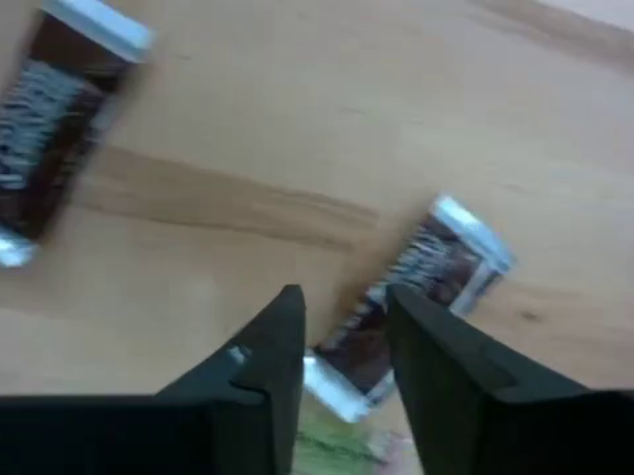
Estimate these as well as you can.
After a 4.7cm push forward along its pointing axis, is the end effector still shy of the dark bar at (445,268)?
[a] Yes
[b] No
[b]
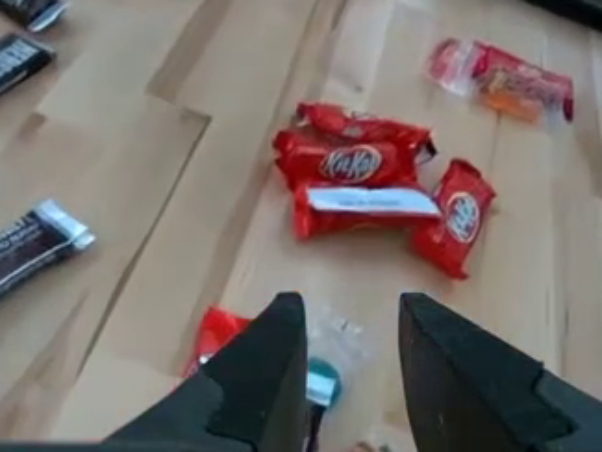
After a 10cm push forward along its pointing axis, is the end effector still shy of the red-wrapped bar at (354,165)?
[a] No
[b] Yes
[b]
